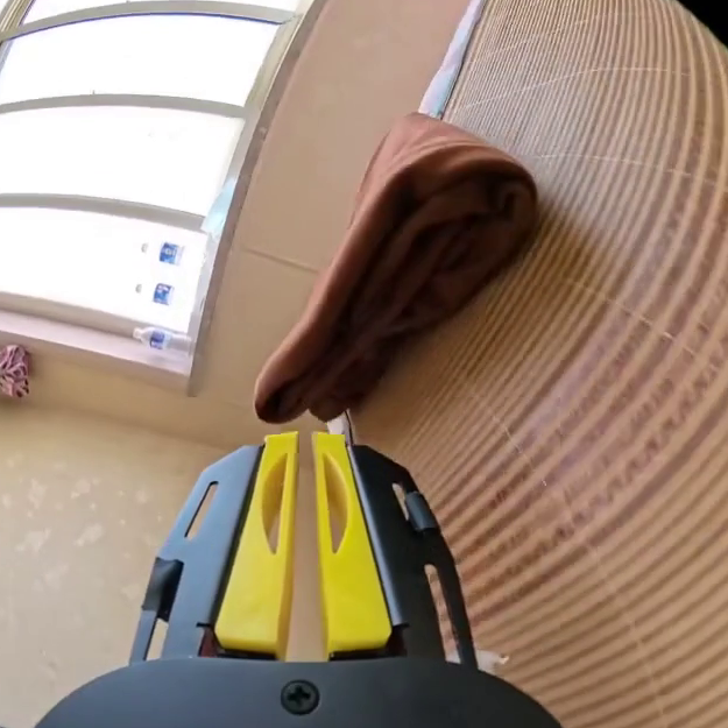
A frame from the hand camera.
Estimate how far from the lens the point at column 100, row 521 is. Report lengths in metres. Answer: It's about 0.732 m away.
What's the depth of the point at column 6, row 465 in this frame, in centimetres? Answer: I'd estimate 67.9 cm.
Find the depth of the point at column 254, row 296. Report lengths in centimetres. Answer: It's about 95.2 cm away.
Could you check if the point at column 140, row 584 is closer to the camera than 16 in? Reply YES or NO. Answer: NO
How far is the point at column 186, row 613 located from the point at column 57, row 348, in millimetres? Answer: 1427 mm or so.
